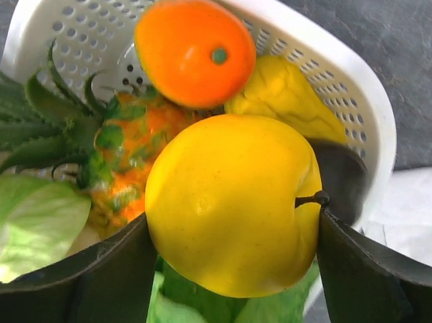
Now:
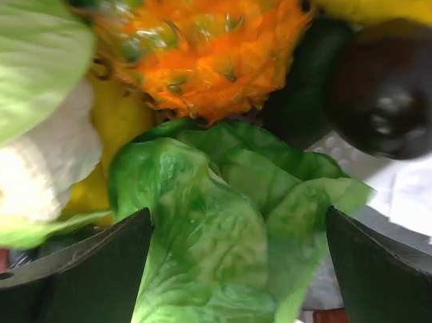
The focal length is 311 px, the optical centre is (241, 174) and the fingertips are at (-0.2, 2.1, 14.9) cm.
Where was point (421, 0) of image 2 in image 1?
[312, 122]
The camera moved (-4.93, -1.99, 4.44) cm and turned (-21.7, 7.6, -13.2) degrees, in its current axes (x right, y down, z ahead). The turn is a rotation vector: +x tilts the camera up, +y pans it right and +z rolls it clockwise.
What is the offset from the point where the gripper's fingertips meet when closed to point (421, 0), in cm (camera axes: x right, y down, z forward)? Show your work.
Match in image 1: (312, 122)
Lens distortion: small
With the camera's turn undone = (312, 122) rotated by (21.7, -7.6, 13.2) degrees = (302, 6)
Disparity in x = 302 - 421 = -119 px
Pixels from centre = 302 - 241 = 61 px
Depth = (focal length · move right - pixels from centre · move ahead) / disparity = (311 · (-4.93) - 61 · 4.44) / (-119) = (-1533.23 - 270.84) / (-119) = -1804.07 / (-119) = 15.2 cm
Right of the camera ≈ 8.9 cm
Down from the camera ≈ -8.7 cm
Offset = (right, down, depth) - fingertips = (8.9, -8.7, 15.2) - (-0.2, 2.1, 14.9) = (9.1, -10.8, 0.3) cm
Is that point where the fingertips would close? no
